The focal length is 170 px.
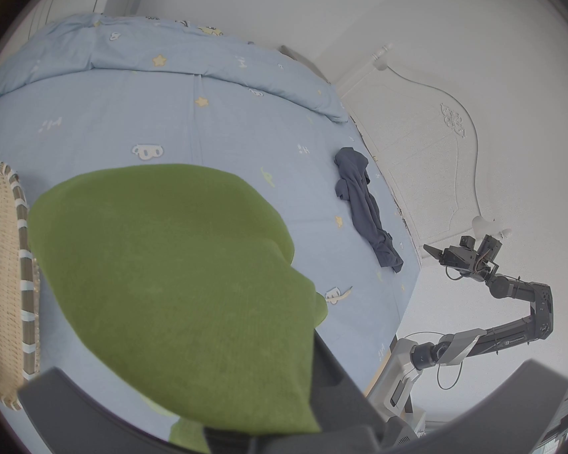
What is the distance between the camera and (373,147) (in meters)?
1.007

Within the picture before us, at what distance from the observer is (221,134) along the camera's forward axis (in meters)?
0.329

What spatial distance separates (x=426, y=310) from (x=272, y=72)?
1555mm

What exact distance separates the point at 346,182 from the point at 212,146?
1.349 ft

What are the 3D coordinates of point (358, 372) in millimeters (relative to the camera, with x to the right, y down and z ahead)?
(172, 343, 306)

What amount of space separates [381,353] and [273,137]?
0.673 meters

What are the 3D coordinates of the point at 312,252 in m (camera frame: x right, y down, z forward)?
(0.060, 0.055, 0.359)

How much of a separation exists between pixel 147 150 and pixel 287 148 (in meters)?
0.329

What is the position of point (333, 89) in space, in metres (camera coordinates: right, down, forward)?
(0.267, -0.774, 0.792)

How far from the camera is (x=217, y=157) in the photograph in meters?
0.303

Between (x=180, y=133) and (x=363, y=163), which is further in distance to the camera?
(x=363, y=163)

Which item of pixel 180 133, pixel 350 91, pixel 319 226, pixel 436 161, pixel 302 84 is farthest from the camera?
pixel 350 91

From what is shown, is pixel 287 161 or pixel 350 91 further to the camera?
pixel 350 91

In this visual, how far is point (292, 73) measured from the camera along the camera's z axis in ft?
1.858

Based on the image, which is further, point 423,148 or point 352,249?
point 423,148

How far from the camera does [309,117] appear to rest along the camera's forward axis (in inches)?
24.58

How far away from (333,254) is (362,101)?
119.7 cm

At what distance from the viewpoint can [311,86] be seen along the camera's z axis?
2.033 feet

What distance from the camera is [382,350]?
1.248ft

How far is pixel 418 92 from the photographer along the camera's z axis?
69.9 cm

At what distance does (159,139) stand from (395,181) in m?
1.166

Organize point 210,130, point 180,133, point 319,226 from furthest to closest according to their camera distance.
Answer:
point 319,226, point 210,130, point 180,133

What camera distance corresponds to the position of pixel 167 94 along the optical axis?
277 mm
